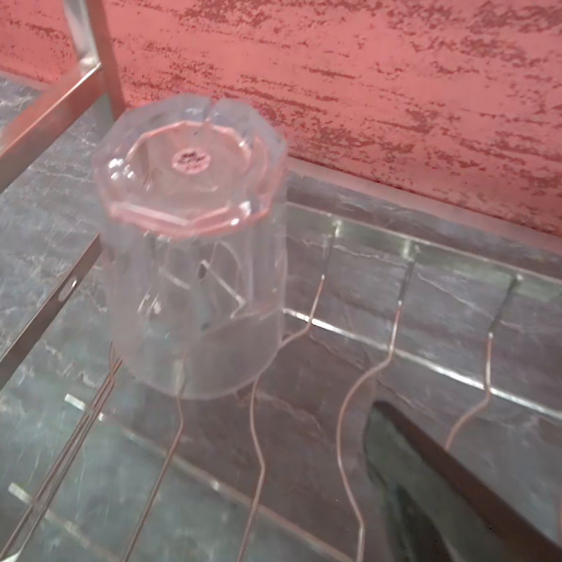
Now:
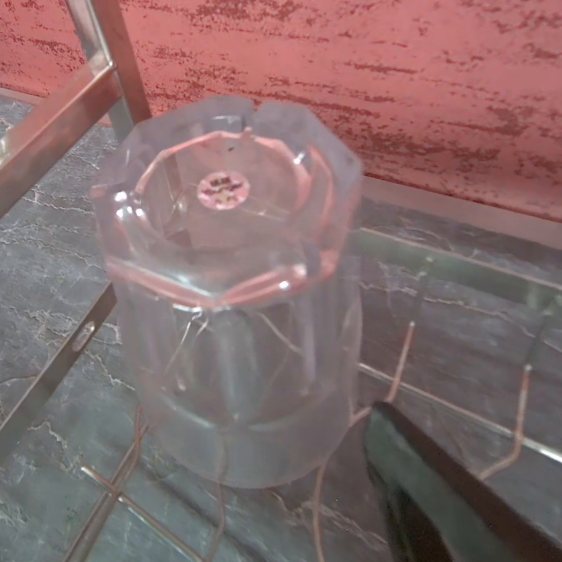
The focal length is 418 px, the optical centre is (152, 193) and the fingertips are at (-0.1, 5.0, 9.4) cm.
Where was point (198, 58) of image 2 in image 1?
[182, 53]
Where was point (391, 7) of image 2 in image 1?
[338, 24]
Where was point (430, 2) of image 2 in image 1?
[366, 23]
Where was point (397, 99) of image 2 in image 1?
[341, 99]
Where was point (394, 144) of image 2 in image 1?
[337, 137]
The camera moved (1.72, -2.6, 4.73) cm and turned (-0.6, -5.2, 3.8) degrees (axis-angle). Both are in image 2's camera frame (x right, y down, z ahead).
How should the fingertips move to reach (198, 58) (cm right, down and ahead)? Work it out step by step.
In image 1: (182, 53)
Lens distortion: small, but non-square pixels can throw off triangulation
Depth ≈ 31.5 cm
Right of the camera ≈ 3.5 cm
Down from the camera ≈ -9.5 cm
Offset = (right, down, depth) − fingertips = (3.5, -9.5, 31.5) − (-0.1, 5.0, 9.4) = (3.6, -14.5, 22.1) cm
Between the fingers? no
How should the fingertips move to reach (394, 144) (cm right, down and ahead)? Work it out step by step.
In image 1: (337, 137)
Lens distortion: small
Without the rotation = (337, 137) rotated by (0.6, 5.2, -3.8) degrees = (380, 116)
Shift in y = 116 − 144 = -28 px
Pixels from centre = 116 − 193 = -77 px
Depth = (focal length × move down − pixels from centre × move ahead) / shift = (418 × (-2.6) − (-77) × 4.73) / (-28) = (-1086.8 − (-364.21)) / (-28) = -722.59 / (-28) = 25.8 cm
Right of the camera ≈ 14.9 cm
Down from the camera ≈ -2.8 cm
Offset = (right, down, depth) − fingertips = (14.9, -2.8, 25.8) − (-0.1, 5.0, 9.4) = (15.0, -7.8, 16.4) cm
Between the fingers? no
